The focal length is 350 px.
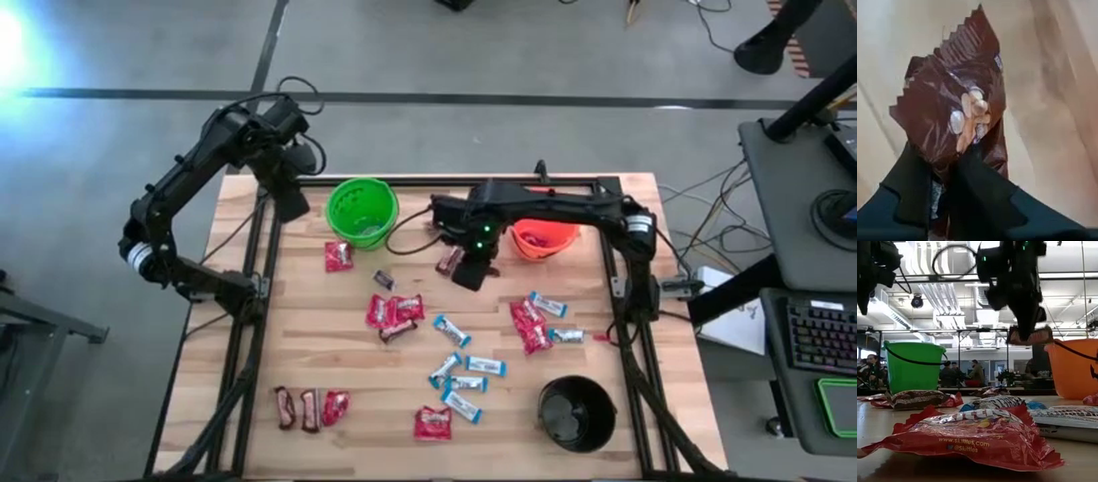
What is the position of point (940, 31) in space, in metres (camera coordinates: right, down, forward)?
(-0.023, -0.056, 0.213)

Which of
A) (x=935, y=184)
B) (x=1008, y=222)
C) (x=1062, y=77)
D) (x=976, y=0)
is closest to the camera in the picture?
(x=1008, y=222)

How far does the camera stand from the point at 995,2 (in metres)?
0.21

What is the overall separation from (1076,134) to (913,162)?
175 millimetres

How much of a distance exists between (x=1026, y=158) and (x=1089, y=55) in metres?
0.08

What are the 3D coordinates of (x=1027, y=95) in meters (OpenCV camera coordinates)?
(0.031, -0.017, 0.232)

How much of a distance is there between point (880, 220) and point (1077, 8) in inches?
7.43

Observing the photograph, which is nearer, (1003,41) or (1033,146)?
(1003,41)

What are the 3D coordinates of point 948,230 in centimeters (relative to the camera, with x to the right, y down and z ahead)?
(-0.9, 3.2, 10.2)

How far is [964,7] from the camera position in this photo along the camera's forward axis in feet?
0.68

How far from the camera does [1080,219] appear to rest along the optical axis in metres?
0.27

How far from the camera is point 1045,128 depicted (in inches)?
9.54

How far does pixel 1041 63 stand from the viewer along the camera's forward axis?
224 mm

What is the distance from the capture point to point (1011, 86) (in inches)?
9.05

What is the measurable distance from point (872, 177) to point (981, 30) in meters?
0.19

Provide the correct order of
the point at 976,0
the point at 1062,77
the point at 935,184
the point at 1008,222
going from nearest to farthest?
the point at 1008,222 < the point at 935,184 < the point at 976,0 < the point at 1062,77

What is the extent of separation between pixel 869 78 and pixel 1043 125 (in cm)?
12.0

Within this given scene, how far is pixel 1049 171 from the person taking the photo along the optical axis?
0.26 m

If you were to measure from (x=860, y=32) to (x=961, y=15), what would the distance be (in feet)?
0.21

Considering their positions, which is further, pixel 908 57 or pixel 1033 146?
pixel 1033 146

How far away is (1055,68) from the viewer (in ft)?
0.74

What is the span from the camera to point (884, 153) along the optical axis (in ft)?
0.81

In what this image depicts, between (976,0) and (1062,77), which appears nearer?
(976,0)
